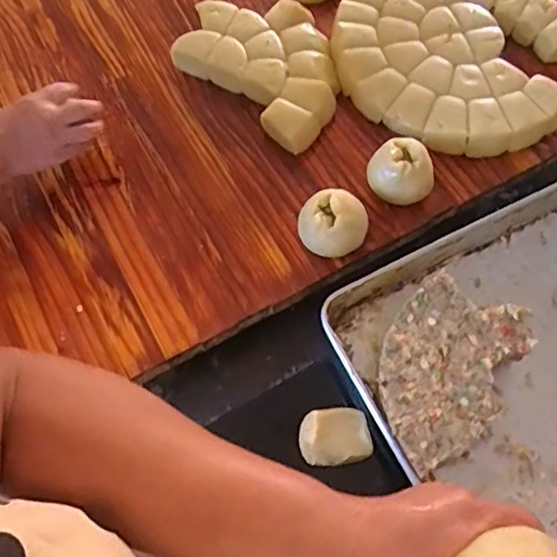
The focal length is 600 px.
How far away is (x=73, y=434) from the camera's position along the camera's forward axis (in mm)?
302

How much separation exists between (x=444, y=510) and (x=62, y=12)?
859mm

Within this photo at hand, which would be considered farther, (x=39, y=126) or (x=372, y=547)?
(x=39, y=126)

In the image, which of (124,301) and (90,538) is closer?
(90,538)

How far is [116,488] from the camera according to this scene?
0.295m

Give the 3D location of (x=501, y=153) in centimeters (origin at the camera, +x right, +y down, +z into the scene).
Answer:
(27.5, -15.3, 72.4)

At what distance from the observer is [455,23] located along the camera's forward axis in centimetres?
78.4

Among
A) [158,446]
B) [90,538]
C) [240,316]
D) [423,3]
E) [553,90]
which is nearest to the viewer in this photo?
[90,538]

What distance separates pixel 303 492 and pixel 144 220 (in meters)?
0.487

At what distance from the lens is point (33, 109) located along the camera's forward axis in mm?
661

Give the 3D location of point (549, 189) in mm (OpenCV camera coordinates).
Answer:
(322, -106, 700)

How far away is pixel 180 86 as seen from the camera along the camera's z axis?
2.694 feet

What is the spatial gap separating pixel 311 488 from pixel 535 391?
434 mm

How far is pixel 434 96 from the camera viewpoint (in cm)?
73.1

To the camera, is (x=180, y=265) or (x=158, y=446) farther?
(x=180, y=265)

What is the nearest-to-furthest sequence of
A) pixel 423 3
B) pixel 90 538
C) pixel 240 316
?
pixel 90 538
pixel 240 316
pixel 423 3

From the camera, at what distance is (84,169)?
72.1 cm

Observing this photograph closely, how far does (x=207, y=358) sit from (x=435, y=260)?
288 mm

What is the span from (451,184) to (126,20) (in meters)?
0.528

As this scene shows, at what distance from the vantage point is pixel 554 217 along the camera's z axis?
72.7cm

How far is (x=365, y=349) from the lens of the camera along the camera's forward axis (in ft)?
2.171

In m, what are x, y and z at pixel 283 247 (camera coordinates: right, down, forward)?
(0.006, -0.035, 0.684)

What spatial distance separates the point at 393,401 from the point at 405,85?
39.8 centimetres
